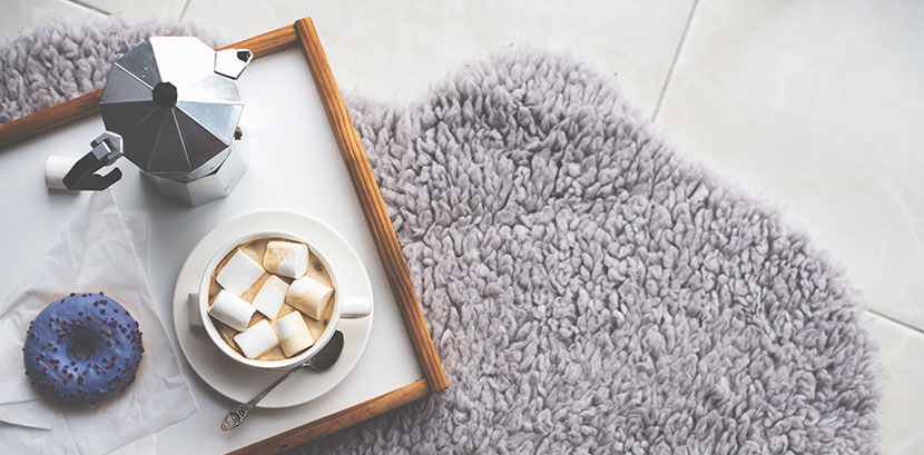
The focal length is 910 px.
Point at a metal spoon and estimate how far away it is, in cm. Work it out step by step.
Position in the image: (311, 364)
Edges: (222, 426), (342, 342)
Size in the image = √((342 − 222)² + (426 − 342)²) = 146 px
True size ≈ 11.7 cm
Distance = focal length × true size ÷ size in the image = 910 × 11.7 ÷ 146 = 72.9 cm
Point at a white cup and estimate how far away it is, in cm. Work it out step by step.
Position in the image: (321, 342)
Edges: (189, 302), (370, 306)
Size in the image = √((370 − 189)² + (306 − 302)²) = 181 px
True size ≈ 13.6 cm
Distance = focal length × true size ÷ size in the image = 910 × 13.6 ÷ 181 = 68.4 cm
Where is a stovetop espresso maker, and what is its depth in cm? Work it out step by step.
Position in the image: (171, 121)
Edges: (102, 188), (236, 50)
Size in the image = √((236 − 102)² + (188 − 50)²) = 192 px
True size ≈ 13.5 cm
Distance = focal length × true size ÷ size in the image = 910 × 13.5 ÷ 192 = 64.0 cm
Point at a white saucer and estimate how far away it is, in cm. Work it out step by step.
Position in the image: (256, 378)
Edges: (223, 394), (323, 223)
Size in the image = √((323 − 223)² + (394 − 223)²) = 198 px
True size ≈ 15.8 cm
Distance = focal length × true size ÷ size in the image = 910 × 15.8 ÷ 198 = 72.6 cm
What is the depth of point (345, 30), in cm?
97.0
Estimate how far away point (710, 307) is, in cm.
91.6
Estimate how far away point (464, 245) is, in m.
0.901
